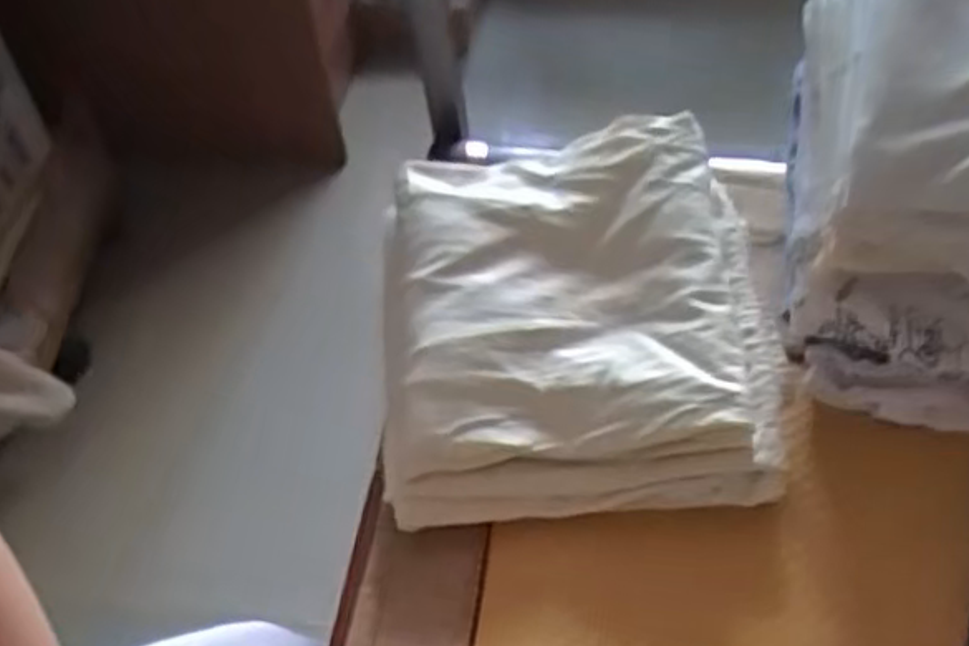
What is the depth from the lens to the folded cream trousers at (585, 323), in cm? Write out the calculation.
Edge pixels: (624, 118), (624, 512)
Physical span across the view ≈ 21.4 cm
Apparent span = 512 − 118 = 394 px
Focal length ≈ 1010 px
Depth = focal length × physical span / apparent span = 1010 × 21.4 / 394 = 54.9 cm
